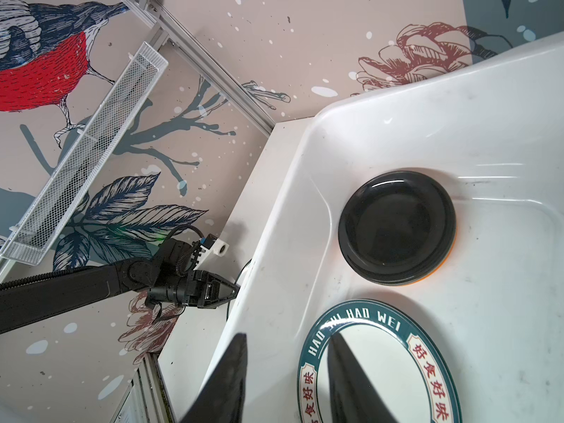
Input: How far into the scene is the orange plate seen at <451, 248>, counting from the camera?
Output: 10.3 inches.
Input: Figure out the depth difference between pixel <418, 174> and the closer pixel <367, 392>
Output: Pixel <418, 174> is farther by 9.7 inches.
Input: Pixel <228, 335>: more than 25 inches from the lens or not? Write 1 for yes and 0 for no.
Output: 0
